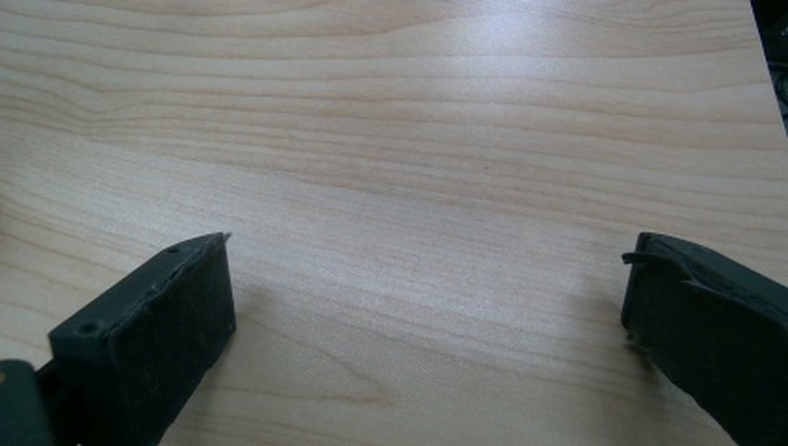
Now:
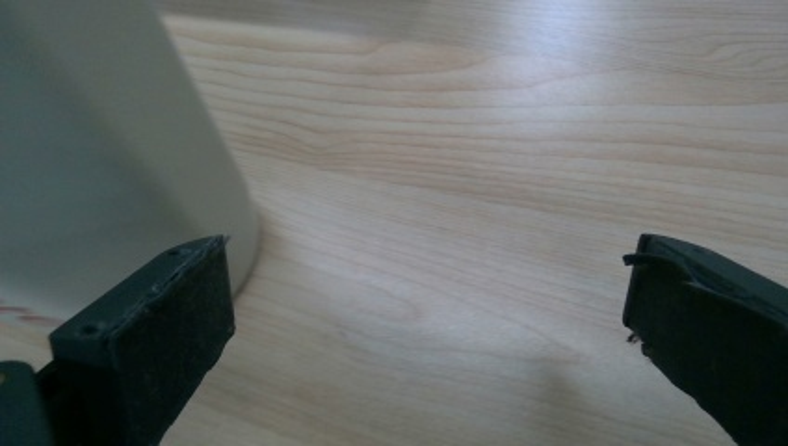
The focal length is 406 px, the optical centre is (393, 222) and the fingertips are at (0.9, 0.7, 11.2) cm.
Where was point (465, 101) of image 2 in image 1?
[298, 50]
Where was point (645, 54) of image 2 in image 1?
out of view
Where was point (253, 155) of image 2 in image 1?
[4, 121]
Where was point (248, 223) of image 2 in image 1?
out of view
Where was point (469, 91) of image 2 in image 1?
[305, 38]
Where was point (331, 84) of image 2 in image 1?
[131, 28]
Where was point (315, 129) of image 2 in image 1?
[96, 86]
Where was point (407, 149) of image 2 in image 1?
[213, 113]
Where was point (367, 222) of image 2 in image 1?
[139, 211]
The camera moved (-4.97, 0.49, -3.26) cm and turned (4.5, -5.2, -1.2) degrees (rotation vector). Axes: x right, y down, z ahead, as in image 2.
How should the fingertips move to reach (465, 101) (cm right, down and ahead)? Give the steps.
Match in image 1: (298, 50)
Lens distortion: small
Corrected for the turn = (298, 50) rotated by (-4.5, 5.2, 1.2) degrees = (341, 87)
Disparity in x = 341 - 465 = -124 px
Pixels from centre = 341 - 393 = -52 px
Depth = (focal length × move right - pixels from centre × move ahead) / disparity = (406 × (-4.97) - (-52) × (-3.26)) / (-124) = (-2017.82 - 169.52) / (-124) = -2187.34 / (-124) = 17.6 cm
Right of the camera = (x - centre x) × depth / focal length = (465 - 393) × 17.6 / 406 = 3.1 cm
Down from the camera = (y - centre y) × depth / focal length = (101 - 222) × 17.6 / 406 = -5.2 cm
From the fingertips = (right, down, depth) - fingertips = (3.1, -5.2, 17.6) - (0.9, 0.7, 11.2) = (2.2, -5.9, 6.4) cm
If I closed now, would that point be between the fingertips? no
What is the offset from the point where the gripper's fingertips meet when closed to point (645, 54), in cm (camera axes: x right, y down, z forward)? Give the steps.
Match in image 1: out of view, so can't triangulate
Estimated depth ≈ 18.3 cm
Right of the camera ≈ 11.5 cm
Down from the camera ≈ -7.7 cm
From the fingertips = (right, down, depth) - fingertips = (11.5, -7.7, 18.3) - (0.9, 0.7, 11.2) = (10.6, -8.4, 7.1) cm
If I closed now, would that point be between the fingertips? no
